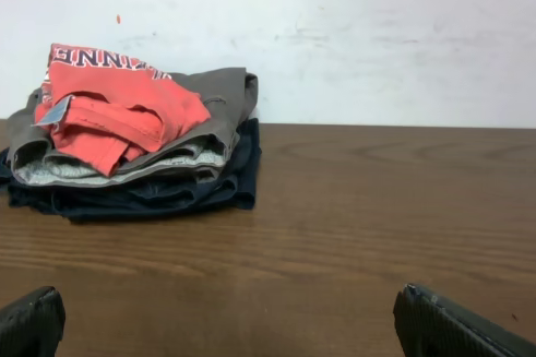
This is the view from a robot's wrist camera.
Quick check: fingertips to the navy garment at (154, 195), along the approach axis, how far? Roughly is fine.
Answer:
24 centimeters
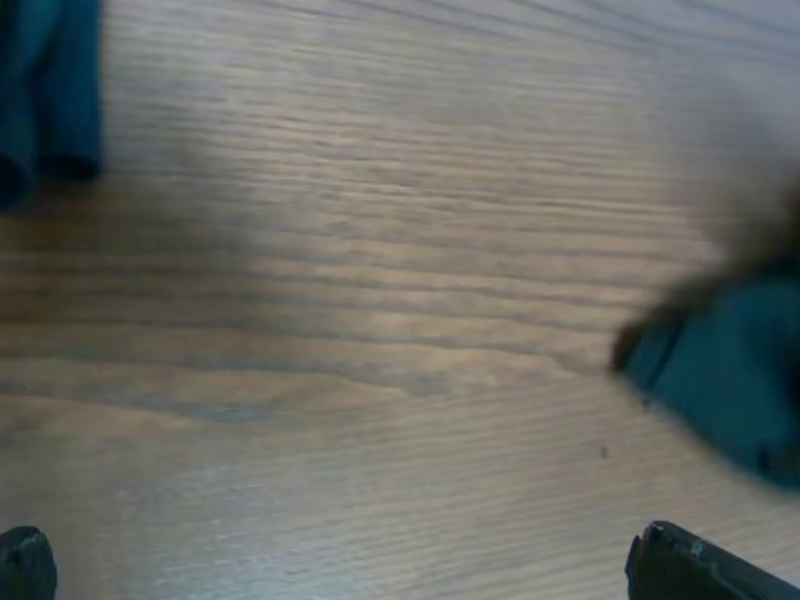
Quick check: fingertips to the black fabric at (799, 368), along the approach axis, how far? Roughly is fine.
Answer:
22 centimeters
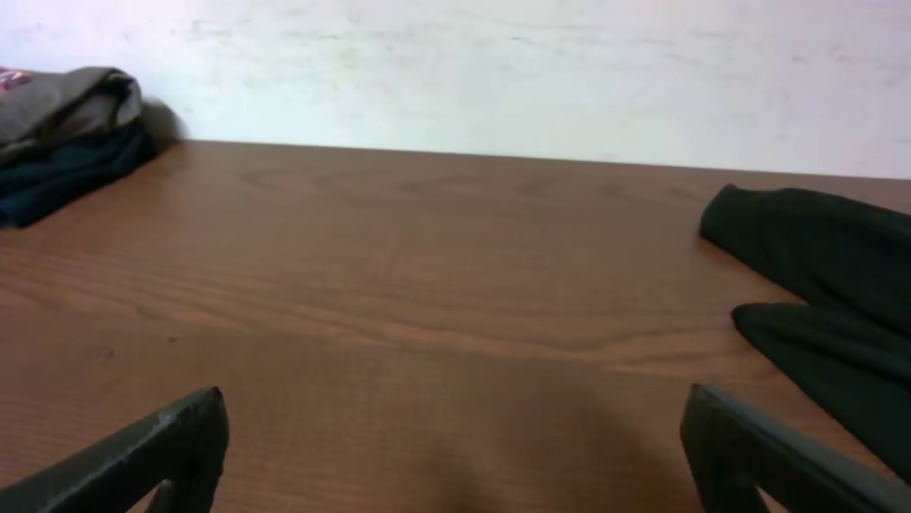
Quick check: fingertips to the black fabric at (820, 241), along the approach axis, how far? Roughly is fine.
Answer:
29 centimeters
